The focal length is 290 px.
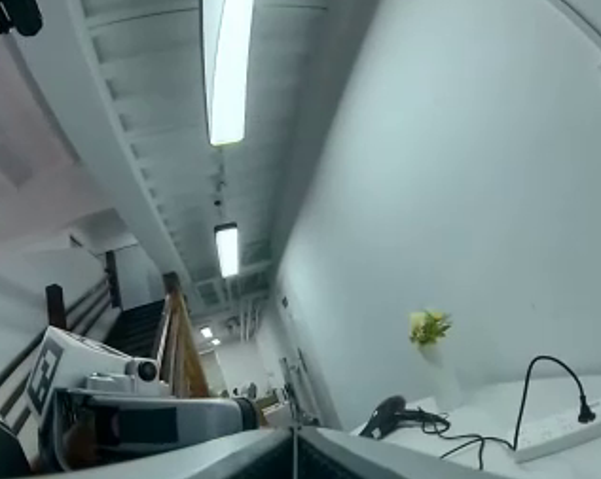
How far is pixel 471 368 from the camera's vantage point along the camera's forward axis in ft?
3.182

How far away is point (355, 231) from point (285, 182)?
119.4cm

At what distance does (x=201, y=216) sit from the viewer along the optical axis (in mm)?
2790

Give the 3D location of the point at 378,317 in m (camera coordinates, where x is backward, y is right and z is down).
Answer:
(-1.620, 0.465, 0.452)

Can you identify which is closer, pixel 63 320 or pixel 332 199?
pixel 332 199

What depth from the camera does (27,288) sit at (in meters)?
2.276

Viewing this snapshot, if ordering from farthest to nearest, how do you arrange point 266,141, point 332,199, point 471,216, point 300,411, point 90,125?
point 300,411
point 266,141
point 332,199
point 90,125
point 471,216

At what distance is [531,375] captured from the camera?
27.95 inches

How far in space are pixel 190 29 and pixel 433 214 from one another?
146.3 centimetres

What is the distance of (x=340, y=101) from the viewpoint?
1529 mm

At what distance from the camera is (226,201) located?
2.734 m

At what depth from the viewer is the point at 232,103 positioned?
4.456 feet

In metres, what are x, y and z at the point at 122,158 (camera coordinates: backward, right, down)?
(-1.525, -1.037, -0.510)

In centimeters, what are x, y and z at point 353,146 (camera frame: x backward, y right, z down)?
(-151.8, 28.2, -49.9)

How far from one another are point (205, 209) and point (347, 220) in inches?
61.12

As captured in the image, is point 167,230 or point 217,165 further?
point 167,230

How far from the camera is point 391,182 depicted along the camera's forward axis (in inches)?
50.77

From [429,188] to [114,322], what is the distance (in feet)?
15.486

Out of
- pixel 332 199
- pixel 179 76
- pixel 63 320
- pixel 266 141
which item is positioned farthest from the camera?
pixel 63 320

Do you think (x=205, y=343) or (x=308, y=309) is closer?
(x=308, y=309)

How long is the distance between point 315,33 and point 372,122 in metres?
0.732

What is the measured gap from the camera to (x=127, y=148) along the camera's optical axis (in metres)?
1.616

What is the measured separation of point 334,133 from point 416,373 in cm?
142.1
